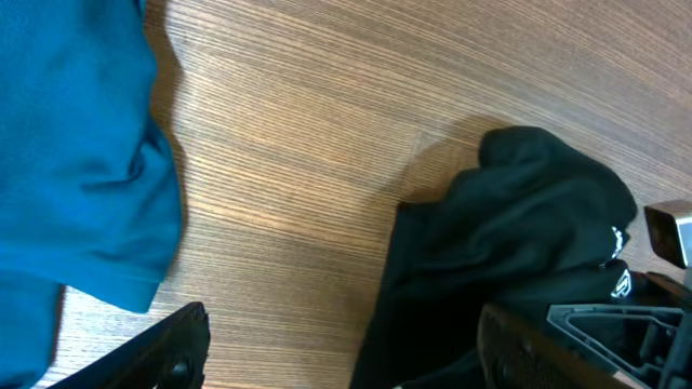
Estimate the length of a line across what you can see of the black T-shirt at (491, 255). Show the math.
Real span ≈ 22.6 cm
Endpoints: (362, 341), (615, 174)
Apparent span = √((615 − 362)² + (341 − 174)²) = 303 px
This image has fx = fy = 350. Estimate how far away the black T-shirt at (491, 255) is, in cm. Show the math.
Depth = focal length × real span / apparent span = 350 × 22.6 / 303 = 26.1 cm
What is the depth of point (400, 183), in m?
0.260
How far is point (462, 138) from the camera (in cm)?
26.6
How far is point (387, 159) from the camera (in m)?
0.253
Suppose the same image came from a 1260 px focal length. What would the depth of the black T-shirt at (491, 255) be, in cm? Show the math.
Depth = focal length × real span / apparent span = 1260 × 22.6 / 303 = 94.0 cm
